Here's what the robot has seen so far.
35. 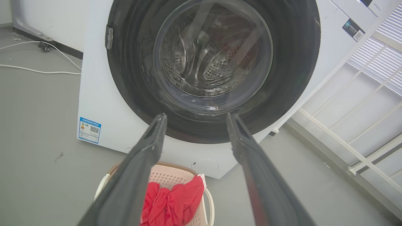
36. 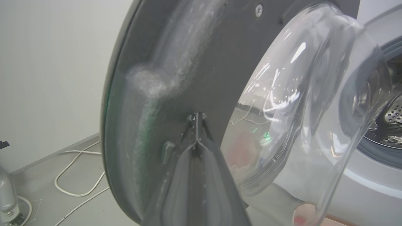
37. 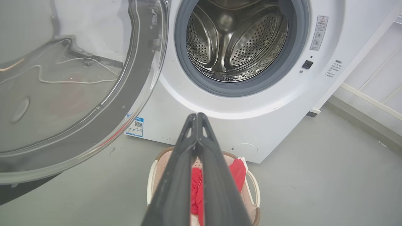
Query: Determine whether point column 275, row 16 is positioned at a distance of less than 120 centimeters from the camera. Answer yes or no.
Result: yes
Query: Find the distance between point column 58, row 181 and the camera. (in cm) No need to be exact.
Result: 47 centimeters from the camera.
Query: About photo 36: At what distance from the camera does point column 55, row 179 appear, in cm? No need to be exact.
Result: About 63 centimeters.
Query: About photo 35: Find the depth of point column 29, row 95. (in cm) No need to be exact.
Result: Maybe 62 centimeters.
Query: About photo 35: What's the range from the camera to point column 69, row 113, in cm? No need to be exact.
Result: 65 centimeters.
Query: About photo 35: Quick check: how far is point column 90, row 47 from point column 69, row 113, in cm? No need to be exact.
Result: That's roughly 45 centimeters.
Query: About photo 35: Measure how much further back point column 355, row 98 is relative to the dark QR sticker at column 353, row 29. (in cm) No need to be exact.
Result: That's about 109 centimeters.
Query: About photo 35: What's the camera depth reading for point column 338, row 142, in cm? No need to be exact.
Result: About 163 centimeters from the camera.
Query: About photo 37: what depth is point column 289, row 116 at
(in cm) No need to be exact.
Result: Somewhere near 52 centimeters.
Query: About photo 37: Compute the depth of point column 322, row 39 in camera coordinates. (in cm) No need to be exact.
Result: Somewhere near 39 centimeters.
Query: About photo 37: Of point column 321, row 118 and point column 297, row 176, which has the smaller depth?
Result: Point column 297, row 176 is the nearer one.
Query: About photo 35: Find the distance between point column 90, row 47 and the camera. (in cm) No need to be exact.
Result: I'd say 37 centimeters.
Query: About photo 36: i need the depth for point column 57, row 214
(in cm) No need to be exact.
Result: It's roughly 52 centimeters from the lens.
